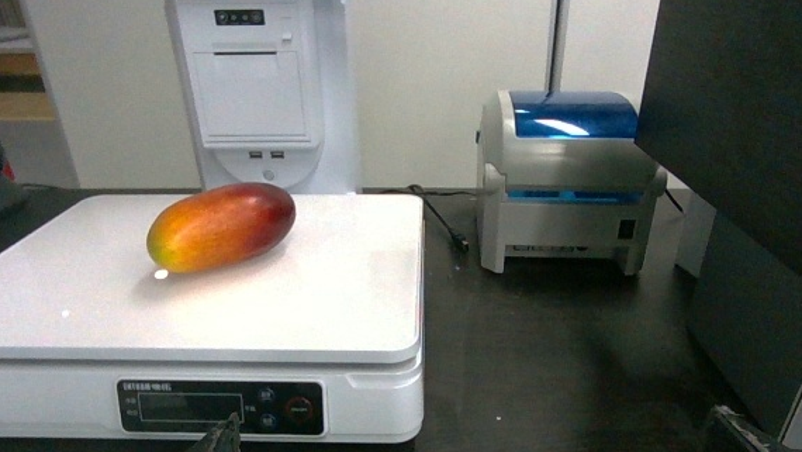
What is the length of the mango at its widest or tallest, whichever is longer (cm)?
11 cm.

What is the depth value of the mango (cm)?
41 cm.

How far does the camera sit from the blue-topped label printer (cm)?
56 cm.

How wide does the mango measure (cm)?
6 cm.

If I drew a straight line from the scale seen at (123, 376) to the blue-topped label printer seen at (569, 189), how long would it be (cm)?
43 cm.

